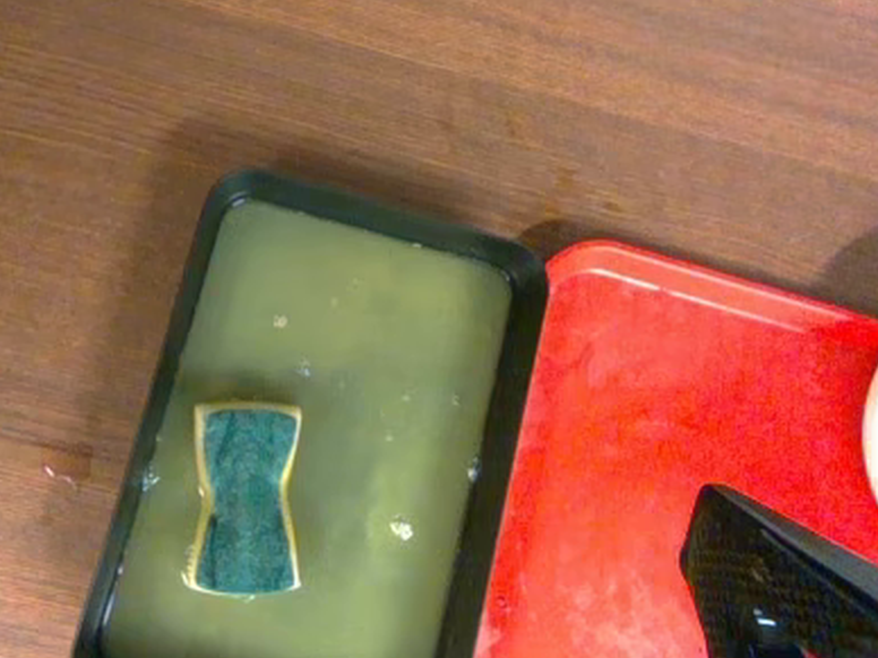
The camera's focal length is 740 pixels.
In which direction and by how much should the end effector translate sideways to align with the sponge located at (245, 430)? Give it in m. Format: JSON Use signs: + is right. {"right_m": -0.043}
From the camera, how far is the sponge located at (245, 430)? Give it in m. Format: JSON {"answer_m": 0.368}
